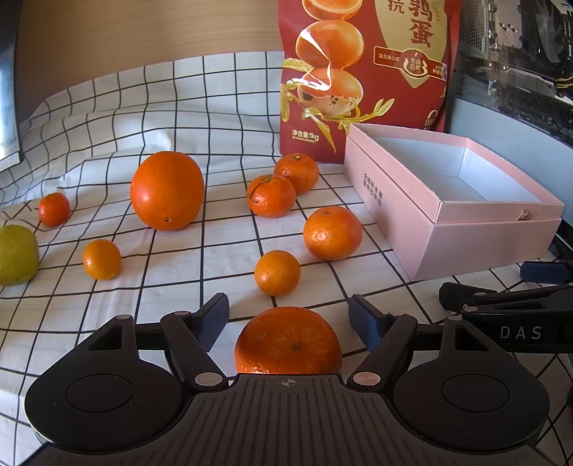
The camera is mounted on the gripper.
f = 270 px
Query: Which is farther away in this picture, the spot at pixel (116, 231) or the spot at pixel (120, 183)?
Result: spot at pixel (120, 183)
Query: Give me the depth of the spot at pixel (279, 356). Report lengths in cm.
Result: 9.7
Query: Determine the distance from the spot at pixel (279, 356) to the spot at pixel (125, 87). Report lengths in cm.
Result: 43.4
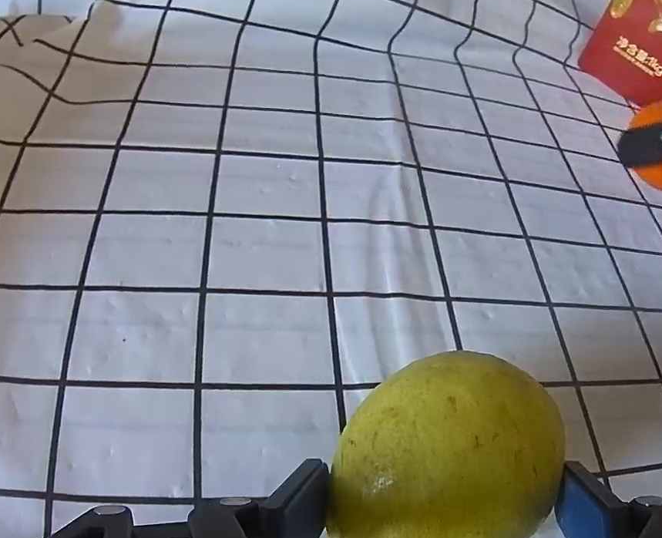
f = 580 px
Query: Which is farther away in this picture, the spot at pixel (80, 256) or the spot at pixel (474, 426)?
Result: spot at pixel (80, 256)
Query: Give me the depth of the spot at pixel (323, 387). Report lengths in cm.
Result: 19.2
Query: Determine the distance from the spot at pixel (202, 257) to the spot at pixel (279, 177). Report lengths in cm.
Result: 5.6
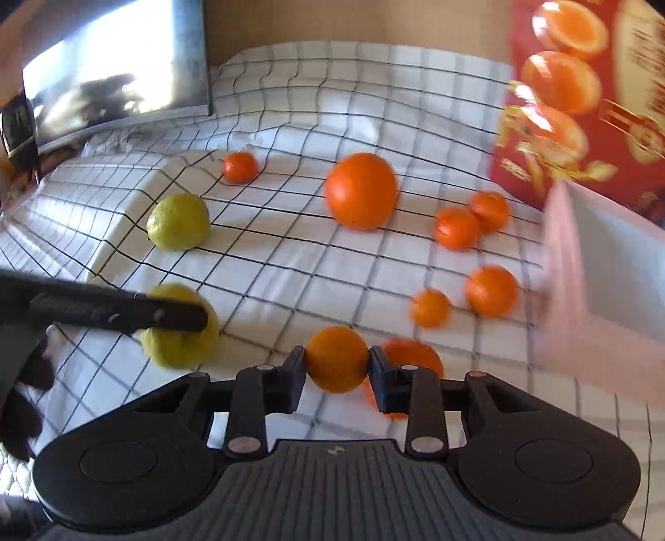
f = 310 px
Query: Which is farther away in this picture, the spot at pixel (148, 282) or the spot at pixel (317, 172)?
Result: spot at pixel (317, 172)
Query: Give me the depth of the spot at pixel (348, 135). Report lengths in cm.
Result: 37.2
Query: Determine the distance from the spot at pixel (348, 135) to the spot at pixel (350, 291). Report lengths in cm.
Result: 22.9
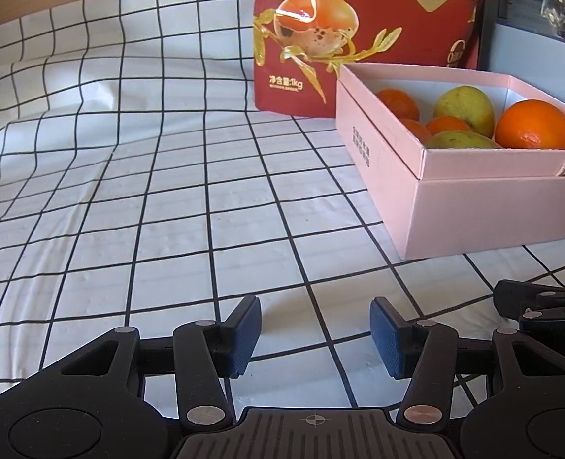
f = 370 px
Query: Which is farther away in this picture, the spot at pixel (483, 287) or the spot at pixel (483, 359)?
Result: spot at pixel (483, 287)
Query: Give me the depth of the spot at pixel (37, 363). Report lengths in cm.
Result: 14.7
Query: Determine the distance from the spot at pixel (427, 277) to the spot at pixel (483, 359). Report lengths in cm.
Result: 10.7
